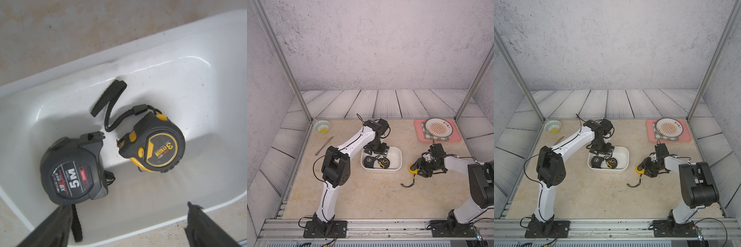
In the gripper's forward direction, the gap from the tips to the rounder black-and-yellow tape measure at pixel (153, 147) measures 0.06 m.
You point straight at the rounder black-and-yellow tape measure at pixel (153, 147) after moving 0.03 m to the right and 0.01 m up.
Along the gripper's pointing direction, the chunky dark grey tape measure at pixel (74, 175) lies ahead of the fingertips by 0.04 m.
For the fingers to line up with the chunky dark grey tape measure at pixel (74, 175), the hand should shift 0.05 m to the left.
